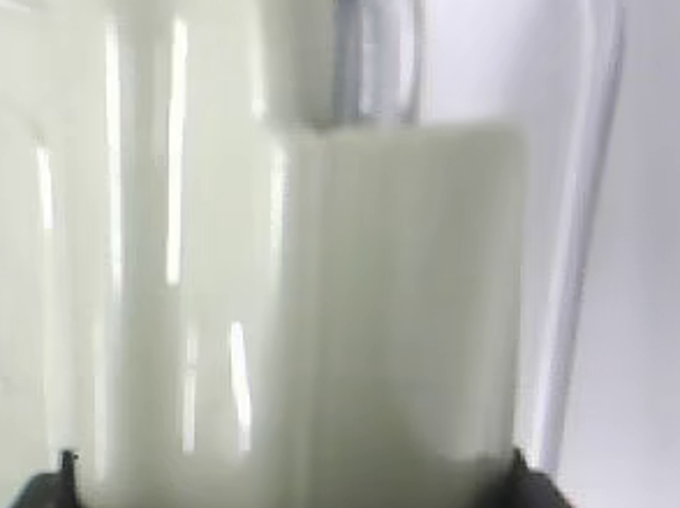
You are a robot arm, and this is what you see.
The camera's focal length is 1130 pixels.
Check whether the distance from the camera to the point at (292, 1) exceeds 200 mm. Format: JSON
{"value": false}
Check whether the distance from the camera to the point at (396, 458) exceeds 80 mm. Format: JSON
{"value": true}
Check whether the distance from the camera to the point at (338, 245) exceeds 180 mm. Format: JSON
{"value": false}
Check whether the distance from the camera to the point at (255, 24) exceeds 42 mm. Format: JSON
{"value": true}
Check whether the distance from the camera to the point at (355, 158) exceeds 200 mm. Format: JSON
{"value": false}
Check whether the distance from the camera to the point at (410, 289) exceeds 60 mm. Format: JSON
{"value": true}
